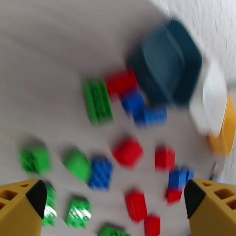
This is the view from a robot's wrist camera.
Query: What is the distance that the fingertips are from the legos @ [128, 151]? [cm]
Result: 17.2 cm.
